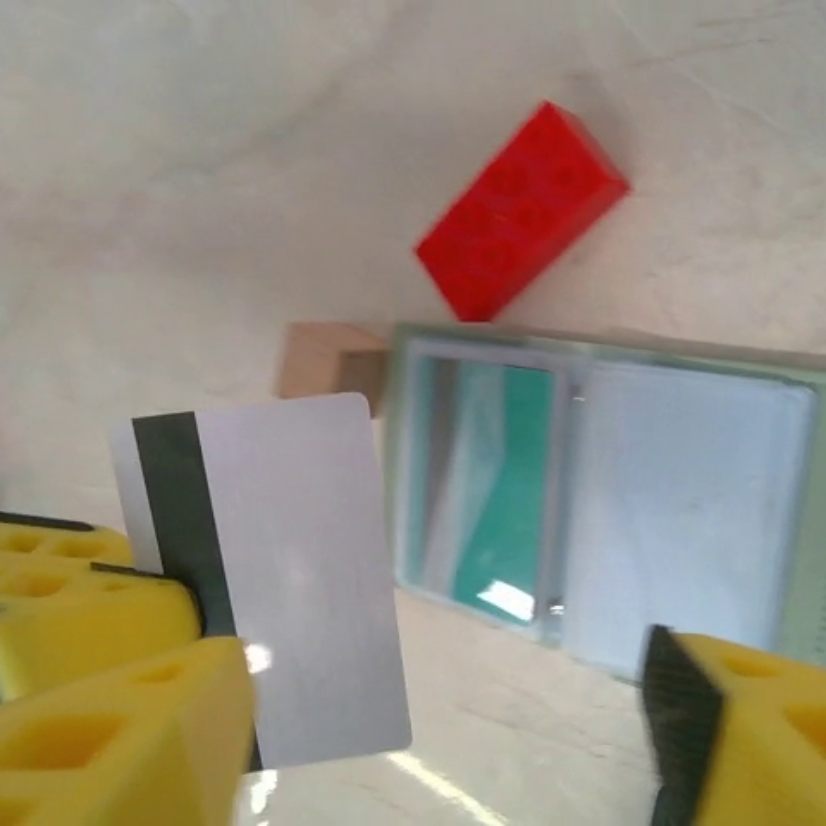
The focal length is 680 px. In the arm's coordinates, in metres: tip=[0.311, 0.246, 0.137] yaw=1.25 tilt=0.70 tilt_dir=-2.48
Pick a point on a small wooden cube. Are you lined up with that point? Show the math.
Small wooden cube: at (332, 357)
Spot straight below the gripper: (693, 503)
Error right in the image: about -0.119 m
Error up in the image: about 0.043 m
Image right, in the arm's axes = (cos(yaw), sin(yaw)) = (cos(1.25), sin(1.25)) = (0.315, 0.949)
Image up, in the arm's axes = (-sin(yaw), cos(yaw)) = (-0.949, 0.315)
Move = error right * image right + error up * image up = -0.119 * (0.315, 0.949) + 0.043 * (-0.949, 0.315) = (-0.078, -0.099) m
Target = tip + move = (0.311, 0.246) + (-0.078, -0.099) = (0.233, 0.147) m
Length of the move = sqrt((-0.078)^2 + (-0.099)^2) = 0.126 m
Lined up (within 0.02 m)? 0.126 >= 0.02, so no
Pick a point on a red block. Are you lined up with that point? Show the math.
Red block: at (546, 188)
Spot straight below the gripper: (693, 503)
Error right in the image: about -0.039 m
Error up in the image: about 0.090 m
Image right, in the arm's axes = (cos(yaw), sin(yaw)) = (cos(1.25), sin(1.25)) = (0.315, 0.949)
Image up, in the arm's axes = (-sin(yaw), cos(yaw)) = (-0.949, 0.315)
Move = error right * image right + error up * image up = -0.039 * (0.315, 0.949) + 0.090 * (-0.949, 0.315) = (-0.098, -0.009) m
Target = tip + move = (0.311, 0.246) + (-0.098, -0.009) = (0.213, 0.237) m
Length of the move = sqrt((-0.098)^2 + (-0.009)^2) = 0.098 m
Lined up (within 0.02 m)? 0.098 >= 0.02, so no
